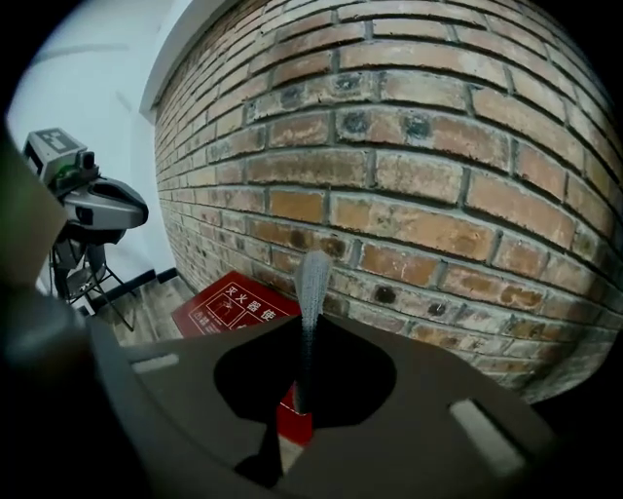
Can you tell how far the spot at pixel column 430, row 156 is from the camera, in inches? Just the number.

5.1

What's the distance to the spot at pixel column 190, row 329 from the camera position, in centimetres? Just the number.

20.6

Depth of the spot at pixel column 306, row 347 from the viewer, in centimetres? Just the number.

9.5

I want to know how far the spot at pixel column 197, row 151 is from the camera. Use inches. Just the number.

13.5

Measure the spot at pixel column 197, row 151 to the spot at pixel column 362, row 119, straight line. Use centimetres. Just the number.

48.3

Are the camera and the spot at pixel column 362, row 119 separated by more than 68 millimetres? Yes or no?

yes

